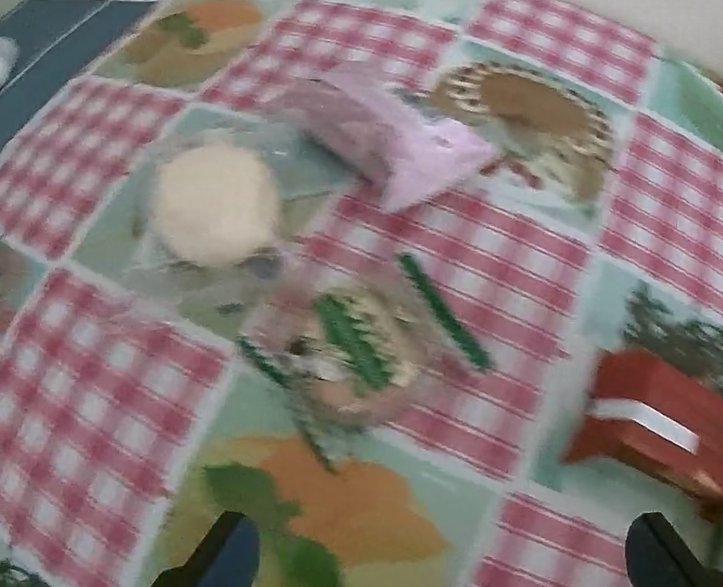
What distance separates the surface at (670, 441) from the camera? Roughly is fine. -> 149 millimetres
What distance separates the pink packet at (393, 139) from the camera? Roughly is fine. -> 206 millimetres
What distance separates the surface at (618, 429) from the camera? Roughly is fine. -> 153 millimetres
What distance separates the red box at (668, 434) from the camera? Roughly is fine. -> 150 millimetres
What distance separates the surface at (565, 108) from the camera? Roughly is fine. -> 259 millimetres
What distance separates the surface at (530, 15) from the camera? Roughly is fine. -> 288 millimetres
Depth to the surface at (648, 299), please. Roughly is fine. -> 204 millimetres
